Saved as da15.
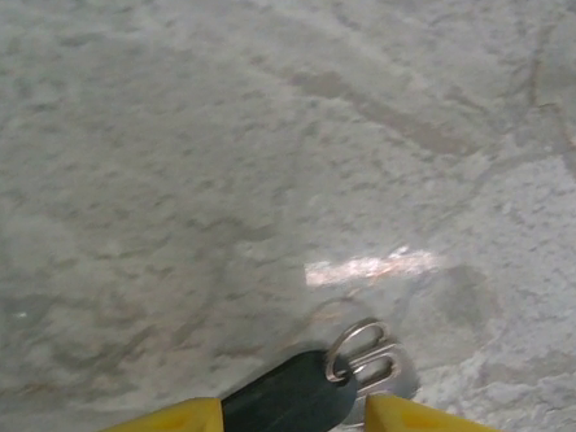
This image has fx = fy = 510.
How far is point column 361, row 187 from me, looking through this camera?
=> The estimated depth of point column 361, row 187 from the camera is 11.2 centimeters.
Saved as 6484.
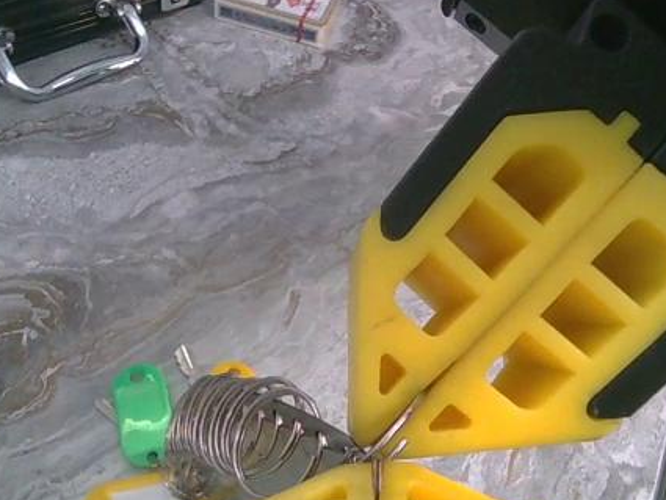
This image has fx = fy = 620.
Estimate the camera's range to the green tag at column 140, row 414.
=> The green tag at column 140, row 414 sits 25.2 centimeters from the camera.
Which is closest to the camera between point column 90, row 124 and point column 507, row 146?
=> When point column 90, row 124 and point column 507, row 146 are compared by distance to the camera, the closer is point column 507, row 146.
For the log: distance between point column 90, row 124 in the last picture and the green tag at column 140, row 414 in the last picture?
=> The actual distance between point column 90, row 124 in the last picture and the green tag at column 140, row 414 in the last picture is close to 20.9 centimeters.
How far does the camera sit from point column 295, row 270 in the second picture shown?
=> From the lens, point column 295, row 270 in the second picture shown is about 33.5 centimeters away.
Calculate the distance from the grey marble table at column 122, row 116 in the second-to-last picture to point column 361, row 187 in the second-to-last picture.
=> The grey marble table at column 122, row 116 in the second-to-last picture and point column 361, row 187 in the second-to-last picture are 5.1 centimeters apart.
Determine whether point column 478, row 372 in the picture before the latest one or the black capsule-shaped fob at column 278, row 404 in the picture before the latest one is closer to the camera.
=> Of the black capsule-shaped fob at column 278, row 404 in the picture before the latest one and point column 478, row 372 in the picture before the latest one, the one nearer the lens is the black capsule-shaped fob at column 278, row 404 in the picture before the latest one.
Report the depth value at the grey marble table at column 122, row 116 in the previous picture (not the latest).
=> The distance from the camera to the grey marble table at column 122, row 116 in the previous picture (not the latest) is 9.4 centimeters.
